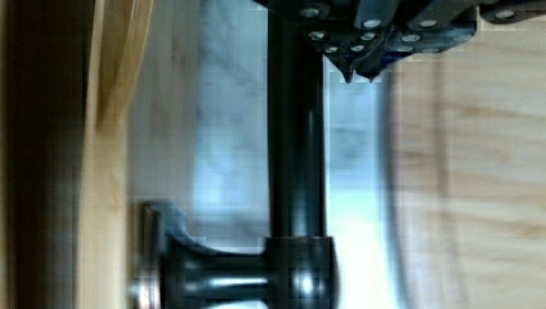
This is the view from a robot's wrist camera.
<question>I'd like the distance from the camera to pixel 235,83. I need it in centimeters. Just the number.</question>
<answer>21.9</answer>
<question>Compute the depth of pixel 225,48 in camera coordinates. I need it in centimeters. Just the number.</question>
<answer>22.1</answer>
<question>Quick one: depth of pixel 457,107, in centimeters? Just the number.</question>
<answer>20.9</answer>
<question>Camera-to-pixel 357,162 range, in centimeters? Just the number.</question>
<answer>20.9</answer>
<question>For this image, determine the depth of pixel 377,241. I need it in centimeters. Just the number.</question>
<answer>20.7</answer>
